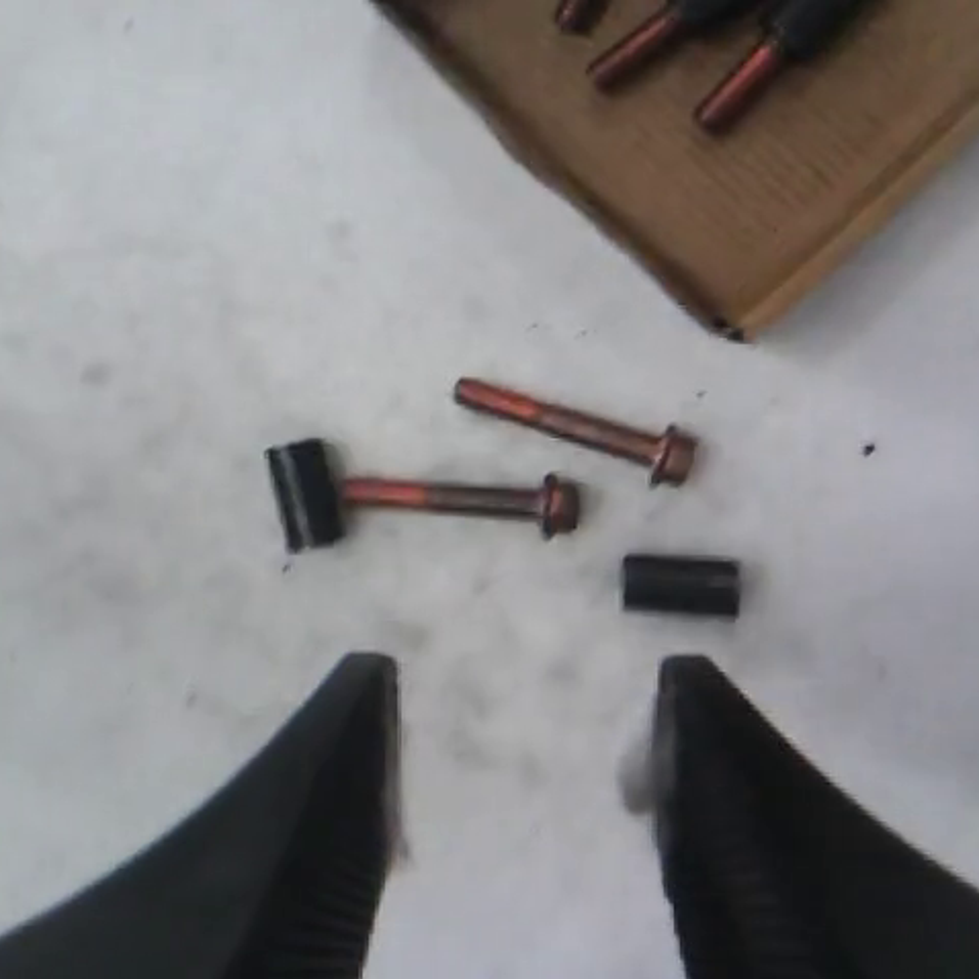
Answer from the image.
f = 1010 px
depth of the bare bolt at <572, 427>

The camera sees the bare bolt at <572, 427> at a depth of 29.8 cm.

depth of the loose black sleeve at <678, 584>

The camera sees the loose black sleeve at <678, 584> at a depth of 29.1 cm.

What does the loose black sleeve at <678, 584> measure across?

Width-wise, the loose black sleeve at <678, 584> comes in at 1.7 cm.

